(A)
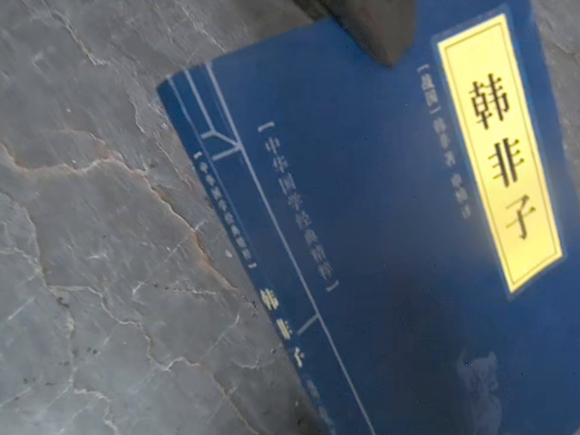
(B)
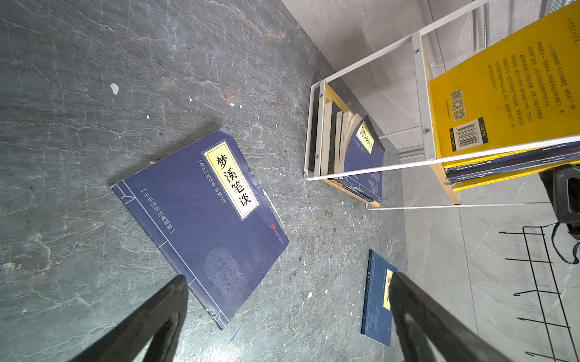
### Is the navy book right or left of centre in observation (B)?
left

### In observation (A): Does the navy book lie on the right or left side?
right

